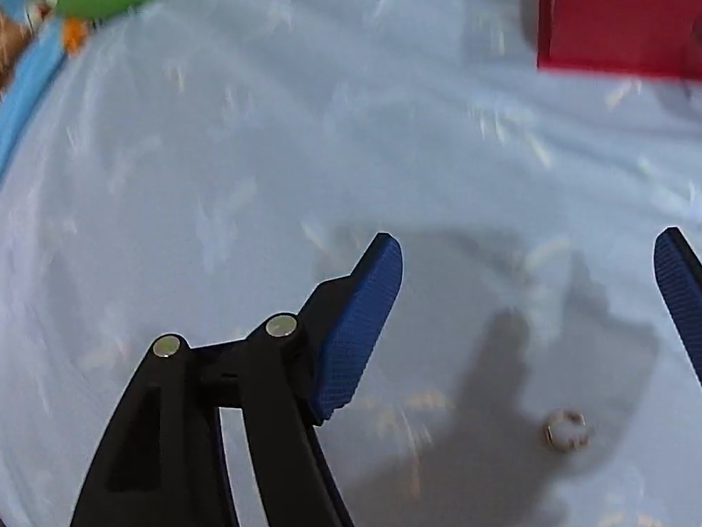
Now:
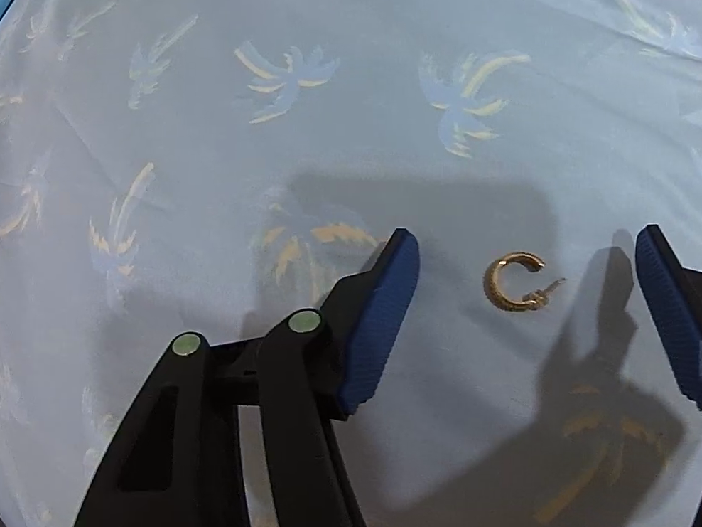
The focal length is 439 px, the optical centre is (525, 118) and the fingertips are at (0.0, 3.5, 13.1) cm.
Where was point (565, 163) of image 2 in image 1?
[600, 339]
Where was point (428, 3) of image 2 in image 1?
[476, 187]
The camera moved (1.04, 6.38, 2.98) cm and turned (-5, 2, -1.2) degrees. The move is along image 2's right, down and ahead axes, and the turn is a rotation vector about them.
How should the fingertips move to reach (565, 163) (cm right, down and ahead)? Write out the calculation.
Same point in image 1: (600, 339)
Lens distortion: too large to triangulate
Depth ≈ 14.7 cm
Right of the camera = (x - centre x) · depth / focal length = (565 - 525) · 14.7 / 439 = 1.3 cm
Down from the camera = (y - centre y) · depth / focal length = (163 - 118) · 14.7 / 439 = 1.5 cm
From the fingertips = (right, down, depth) - fingertips = (1.3, 1.5, 14.7) - (0.0, 3.5, 13.1) = (1.3, -2.0, 1.6) cm
Would the fingertips close on that exact spot? no
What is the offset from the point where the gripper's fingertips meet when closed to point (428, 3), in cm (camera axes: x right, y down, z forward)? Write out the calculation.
Same point in image 1: (476, 187)
Lens distortion: small
Without the rotation = (476, 187) rotated by (5, -2, 1.2) degrees = (460, 147)
Shift in y = 147 - 3 = 144 px
Pixels from centre = 147 - 118 = 29 px
Depth = (focal length · move down - pixels from centre · move ahead) / shift = (439 · 6.38 - 29 · 2.98) / 144 = (2800.82 - 86.42) / 144 = 2714.4 / 144 = 18.9 cm
Right of the camera ≈ -4.3 cm
Down from the camera ≈ -5.1 cm
From the fingertips = (right, down, depth) - fingertips = (-4.3, -5.1, 18.9) - (0.0, 3.5, 13.1) = (-4.3, -8.6, 5.8) cm
Would the fingertips close on that exact spot? no
